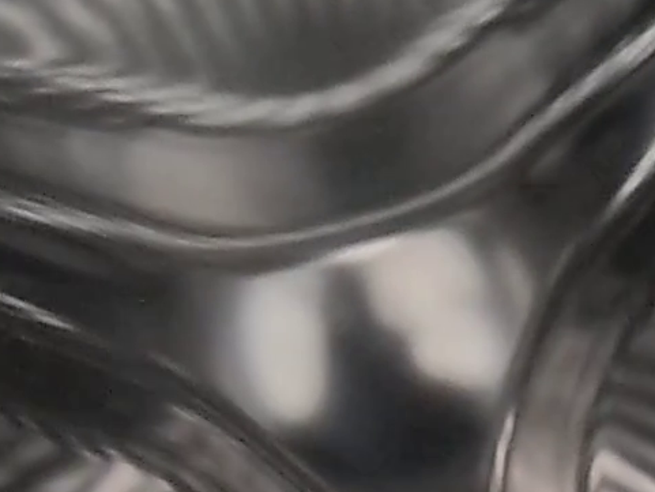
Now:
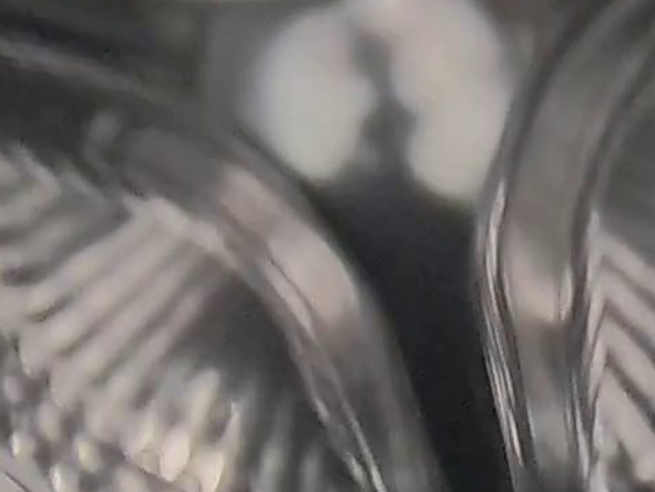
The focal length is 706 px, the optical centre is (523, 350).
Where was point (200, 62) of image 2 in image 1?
[175, 315]
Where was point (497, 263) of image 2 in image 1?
out of view
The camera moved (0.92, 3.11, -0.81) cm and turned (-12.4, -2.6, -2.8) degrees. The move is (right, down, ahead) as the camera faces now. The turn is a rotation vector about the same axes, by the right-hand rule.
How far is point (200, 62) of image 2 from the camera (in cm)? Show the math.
In image 1: (175, 315)
Lens distortion: too large to triangulate
Estimated depth ≈ 19.7 cm
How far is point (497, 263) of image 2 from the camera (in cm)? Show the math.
In image 1: out of view, so can't triangulate
Estimated depth ≈ 24.5 cm
